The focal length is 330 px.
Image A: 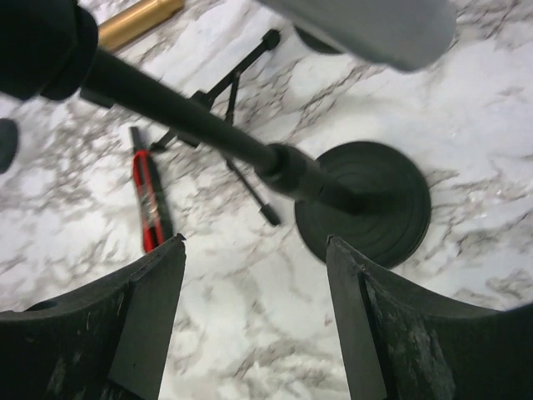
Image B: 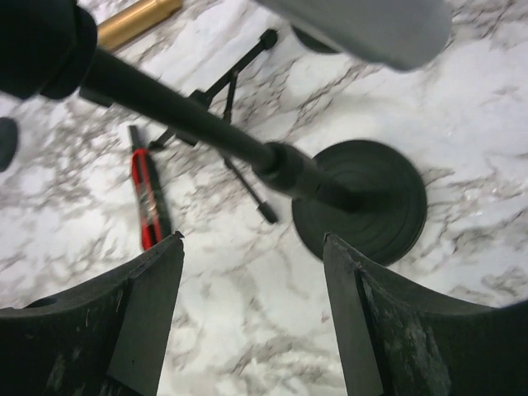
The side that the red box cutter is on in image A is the left.
